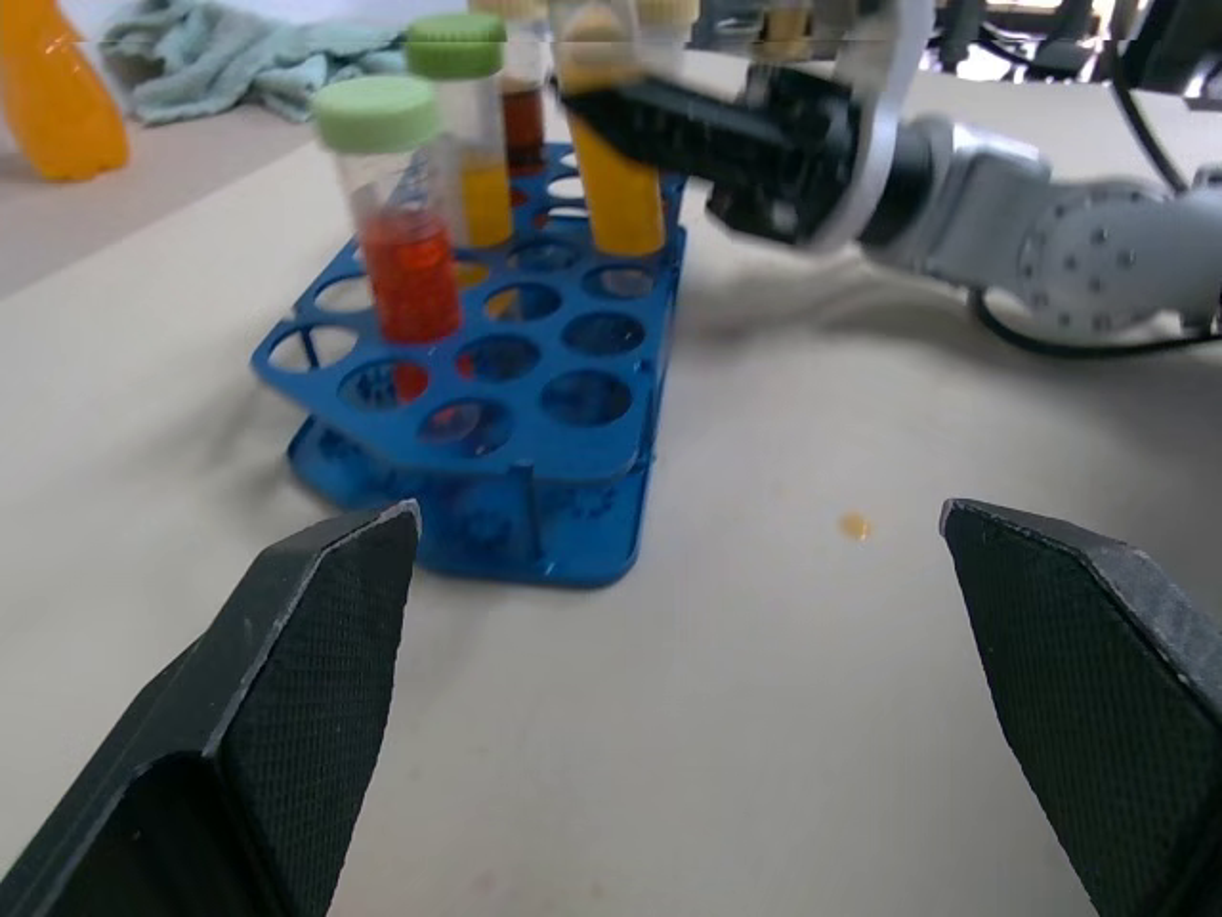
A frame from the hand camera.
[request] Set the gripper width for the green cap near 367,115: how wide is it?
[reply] 3.2 cm
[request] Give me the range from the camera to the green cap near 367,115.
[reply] 19.4 cm
